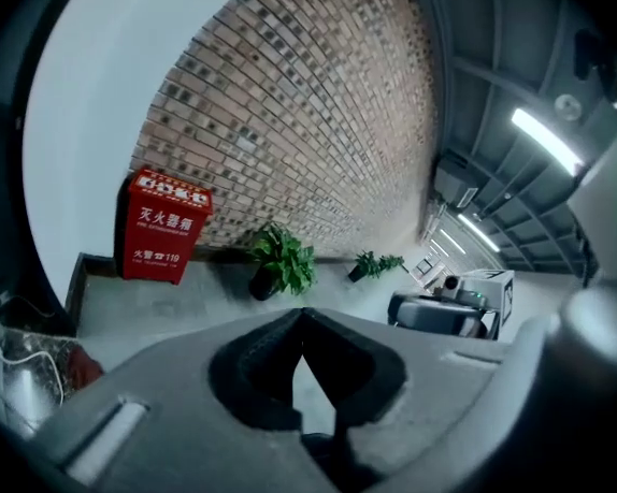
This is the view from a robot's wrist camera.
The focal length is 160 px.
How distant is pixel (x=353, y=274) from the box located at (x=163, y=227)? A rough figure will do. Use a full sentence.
The straight-line distance between the box located at (x=163, y=227) and pixel (x=353, y=274) is 2.7 m.

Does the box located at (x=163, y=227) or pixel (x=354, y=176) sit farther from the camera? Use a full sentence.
Looking at the box located at (x=163, y=227) and pixel (x=354, y=176), the one further back is pixel (x=354, y=176).

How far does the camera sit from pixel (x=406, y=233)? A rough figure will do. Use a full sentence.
Looking through the camera, pixel (x=406, y=233) is about 5.0 m away.

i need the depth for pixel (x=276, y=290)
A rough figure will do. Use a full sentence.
Looking through the camera, pixel (x=276, y=290) is about 1.2 m away.

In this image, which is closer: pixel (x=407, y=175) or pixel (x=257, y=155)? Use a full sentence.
Measured from the camera, the closer of pixel (x=407, y=175) and pixel (x=257, y=155) is pixel (x=257, y=155).

